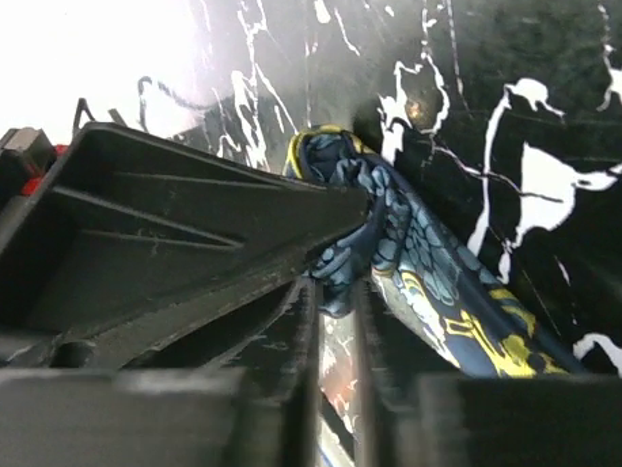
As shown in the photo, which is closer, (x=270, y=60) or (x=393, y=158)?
(x=393, y=158)

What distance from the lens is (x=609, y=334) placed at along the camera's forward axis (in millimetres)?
103

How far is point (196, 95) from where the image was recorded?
0.970ft

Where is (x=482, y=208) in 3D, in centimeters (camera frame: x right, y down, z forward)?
(4.0, -0.6, 12.1)

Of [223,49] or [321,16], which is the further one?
[223,49]

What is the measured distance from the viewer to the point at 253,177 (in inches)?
5.78

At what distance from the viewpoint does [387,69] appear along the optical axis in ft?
0.42

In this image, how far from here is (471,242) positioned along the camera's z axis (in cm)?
13.0

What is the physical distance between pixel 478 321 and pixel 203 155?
0.277ft

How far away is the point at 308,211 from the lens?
0.14 meters

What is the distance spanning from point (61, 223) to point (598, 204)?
0.12 m

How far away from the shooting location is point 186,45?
0.27 m

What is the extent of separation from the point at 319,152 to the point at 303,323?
0.222 feet

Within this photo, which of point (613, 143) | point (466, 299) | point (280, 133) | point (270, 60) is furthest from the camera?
point (280, 133)

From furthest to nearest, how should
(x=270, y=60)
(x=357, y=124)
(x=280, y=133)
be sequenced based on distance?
(x=280, y=133) > (x=270, y=60) > (x=357, y=124)

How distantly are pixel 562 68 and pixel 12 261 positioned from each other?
119 millimetres

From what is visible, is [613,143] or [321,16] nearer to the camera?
[613,143]

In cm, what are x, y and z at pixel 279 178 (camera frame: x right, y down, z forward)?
(-0.9, -1.5, 14.7)

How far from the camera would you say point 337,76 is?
0.499ft

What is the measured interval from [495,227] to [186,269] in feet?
0.24

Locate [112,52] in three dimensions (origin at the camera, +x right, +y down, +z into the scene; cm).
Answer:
(-17.9, -16.3, 48.2)

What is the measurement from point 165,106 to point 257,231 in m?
0.28

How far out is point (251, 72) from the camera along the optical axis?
0.684ft
